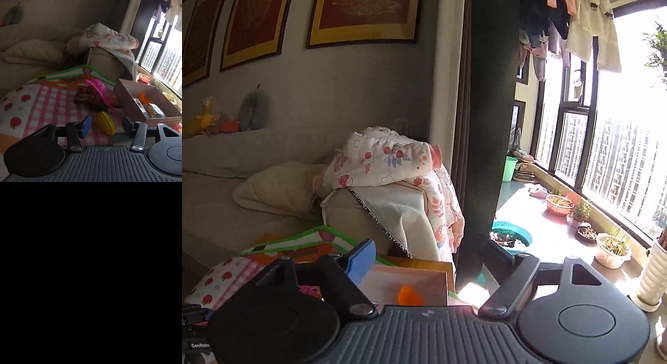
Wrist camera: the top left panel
Side to side, the width of the yellow ribbed toy corn cob at (106,123) is about 3cm.
Comparing how far the yellow ribbed toy corn cob at (106,123) and the dark red snack packet at (89,96) are from the camera, the nearer is the yellow ribbed toy corn cob.
